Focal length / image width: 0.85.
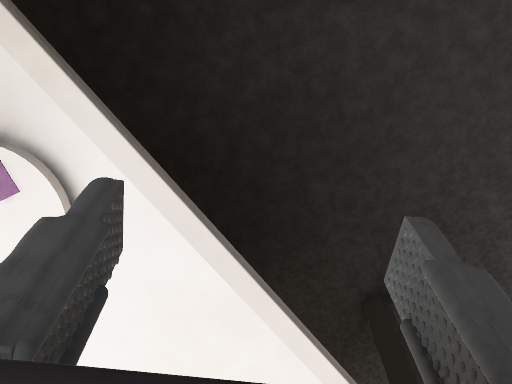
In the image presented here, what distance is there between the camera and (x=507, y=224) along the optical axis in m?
1.324

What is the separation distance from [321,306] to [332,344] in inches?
6.84

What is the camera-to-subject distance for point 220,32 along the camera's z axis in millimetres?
1084

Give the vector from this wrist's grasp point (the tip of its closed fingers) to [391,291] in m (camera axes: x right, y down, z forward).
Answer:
(0.046, 0.021, 0.000)

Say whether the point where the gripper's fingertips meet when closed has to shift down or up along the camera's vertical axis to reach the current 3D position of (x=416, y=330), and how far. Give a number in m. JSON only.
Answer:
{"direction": "down", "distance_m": 0.027}

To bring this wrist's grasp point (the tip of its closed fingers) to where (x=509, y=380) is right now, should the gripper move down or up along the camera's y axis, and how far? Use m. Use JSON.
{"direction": "down", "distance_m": 0.023}

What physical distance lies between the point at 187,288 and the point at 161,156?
769 millimetres

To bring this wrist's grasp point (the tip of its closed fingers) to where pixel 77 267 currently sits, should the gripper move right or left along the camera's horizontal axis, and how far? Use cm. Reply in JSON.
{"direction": "left", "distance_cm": 4.3}

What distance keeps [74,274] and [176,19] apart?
1.079 metres

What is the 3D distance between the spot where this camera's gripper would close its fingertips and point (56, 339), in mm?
75

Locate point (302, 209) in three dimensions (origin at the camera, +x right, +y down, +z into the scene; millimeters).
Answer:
(138, 52, 1296)

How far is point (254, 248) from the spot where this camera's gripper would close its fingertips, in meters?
1.209

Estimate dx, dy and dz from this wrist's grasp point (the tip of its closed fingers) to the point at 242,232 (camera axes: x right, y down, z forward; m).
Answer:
(-0.043, 0.109, 1.174)

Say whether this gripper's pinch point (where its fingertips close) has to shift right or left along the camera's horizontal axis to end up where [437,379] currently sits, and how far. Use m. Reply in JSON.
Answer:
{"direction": "right", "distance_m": 0.046}

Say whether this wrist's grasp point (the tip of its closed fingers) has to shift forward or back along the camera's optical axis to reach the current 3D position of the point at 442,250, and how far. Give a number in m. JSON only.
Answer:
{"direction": "back", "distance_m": 0.023}

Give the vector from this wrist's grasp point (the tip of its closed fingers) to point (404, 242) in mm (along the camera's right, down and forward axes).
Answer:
(48, 3, -7)

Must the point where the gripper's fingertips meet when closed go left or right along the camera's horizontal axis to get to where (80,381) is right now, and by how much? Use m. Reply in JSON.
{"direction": "left", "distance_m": 0.026}

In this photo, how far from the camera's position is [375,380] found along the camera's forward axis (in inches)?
62.81

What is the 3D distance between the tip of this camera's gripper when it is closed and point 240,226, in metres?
1.170

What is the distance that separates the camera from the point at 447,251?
0.427ft
